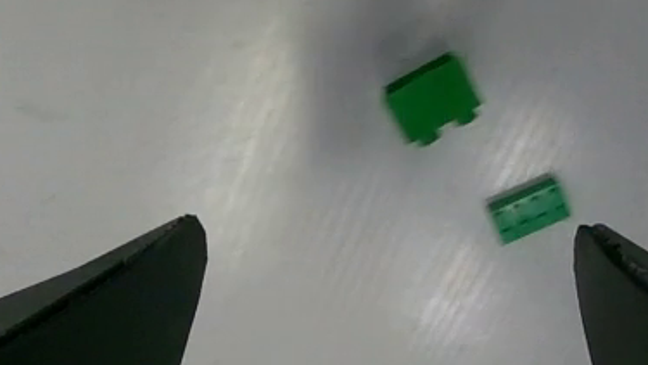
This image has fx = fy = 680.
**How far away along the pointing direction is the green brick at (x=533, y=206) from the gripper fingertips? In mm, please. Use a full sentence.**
Along where the gripper points, the separation between its tips and the green brick at (x=533, y=206) is 80 millimeters.

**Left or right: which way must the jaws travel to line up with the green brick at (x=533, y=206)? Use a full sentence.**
The green brick at (x=533, y=206) is positioned to the gripper's right.

